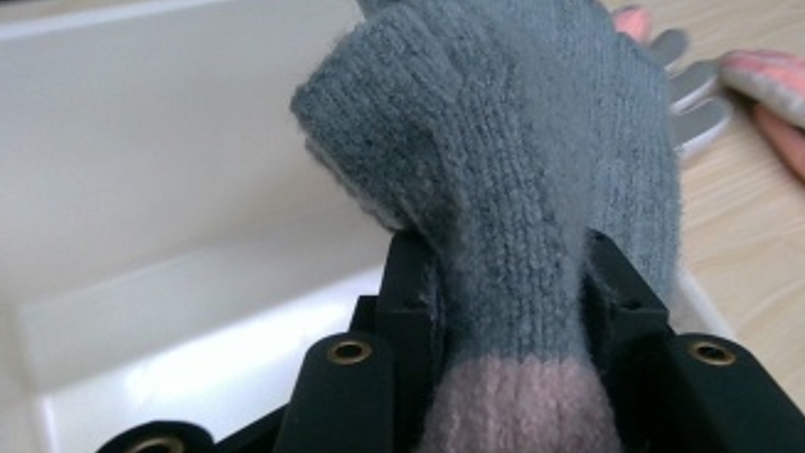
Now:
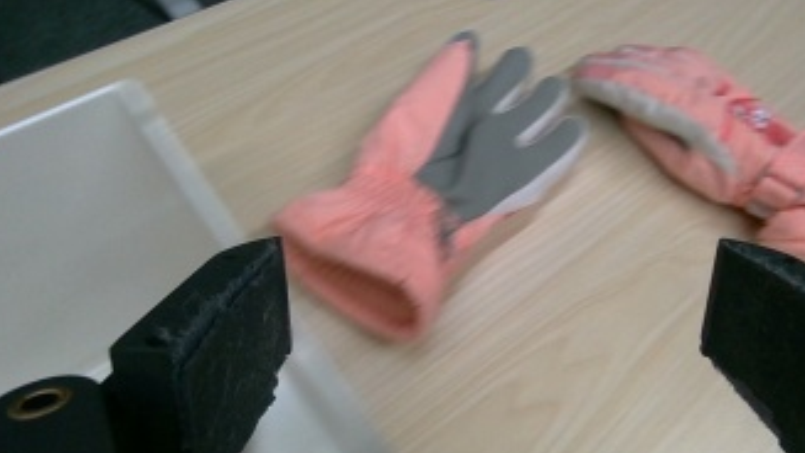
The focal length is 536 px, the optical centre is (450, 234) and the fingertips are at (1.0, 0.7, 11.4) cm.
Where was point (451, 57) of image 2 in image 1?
[631, 20]
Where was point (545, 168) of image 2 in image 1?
[688, 140]
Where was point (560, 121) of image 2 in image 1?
[705, 101]
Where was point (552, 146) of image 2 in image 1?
[700, 120]
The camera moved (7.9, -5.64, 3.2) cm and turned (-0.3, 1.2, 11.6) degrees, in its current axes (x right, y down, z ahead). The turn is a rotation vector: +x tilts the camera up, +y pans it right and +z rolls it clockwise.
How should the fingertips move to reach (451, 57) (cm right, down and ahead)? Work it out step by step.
Same point in image 1: (631, 20)
Lens distortion: small
With the camera's turn undone = (631, 20) rotated by (0.3, -1.2, -11.6) degrees = (572, -13)
Parallax in x = 572 - 451 = 121 px
Pixels from centre = 572 - 450 = 122 px
Depth = (focal length * move right - pixels from centre * move ahead) / parallax = (536 * 7.9 - 122 * 3.2) / 121 = (4234.4 - 390.4) / 121 = 3844 / 121 = 31.8 cm
Right of the camera = (x - centre x) * depth / focal length = (451 - 450) * 31.8 / 536 = 0.1 cm
Down from the camera = (y - centre y) * depth / focal length = (57 - 234) * 31.8 / 536 = -10.5 cm
From the fingertips = (right, down, depth) - fingertips = (0.1, -10.5, 31.8) - (1.0, 0.7, 11.4) = (-0.9, -11.2, 20.4) cm
Would closing now pinch that exact spot? no
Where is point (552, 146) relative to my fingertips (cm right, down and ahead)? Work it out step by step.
Same point in image 1: (700, 120)
Lens distortion: small
With the camera's turn undone = (700, 120) rotated by (0.3, -1.2, -11.6) degrees = (659, 72)
Parallax in x = 659 - 552 = 107 px
Pixels from centre = 659 - 450 = 209 px
Depth = (focal length * move right - pixels from centre * move ahead) / parallax = (536 * 7.9 - 209 * 3.2) / 107 = (4234.4 - 668.8) / 107 = 3565.6 / 107 = 33.3 cm
Right of the camera = (x - centre x) * depth / focal length = (552 - 450) * 33.3 / 536 = 6.3 cm
Down from the camera = (y - centre y) * depth / focal length = (146 - 234) * 33.3 / 536 = -5.5 cm
From the fingertips = (right, down, depth) - fingertips = (6.3, -5.5, 33.3) - (1.0, 0.7, 11.4) = (5.3, -6.2, 21.9) cm
Would closing now pinch that exact spot? no
